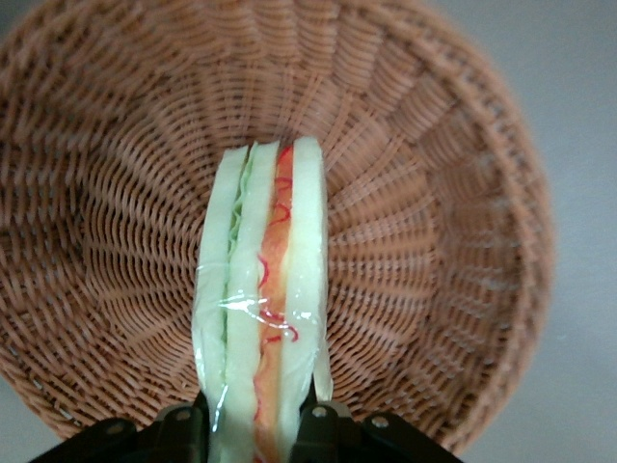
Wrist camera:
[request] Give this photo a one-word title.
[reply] Sandwich
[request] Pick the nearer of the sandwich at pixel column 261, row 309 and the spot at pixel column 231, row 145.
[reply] sandwich at pixel column 261, row 309
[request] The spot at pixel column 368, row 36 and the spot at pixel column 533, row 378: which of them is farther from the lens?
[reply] spot at pixel column 533, row 378
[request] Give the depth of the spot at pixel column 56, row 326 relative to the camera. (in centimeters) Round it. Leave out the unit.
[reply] 22
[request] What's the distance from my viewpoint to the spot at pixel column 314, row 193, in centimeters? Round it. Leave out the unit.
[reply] 14
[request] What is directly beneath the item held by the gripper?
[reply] A round woven basket is beneath it.
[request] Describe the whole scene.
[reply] A black gripper holds a plastic-wrapped sandwich with white bread, a green layer and an orange filling with red streaks. Below it is a round, brown wicker basket that looks empty, resting on a plain grey surface.
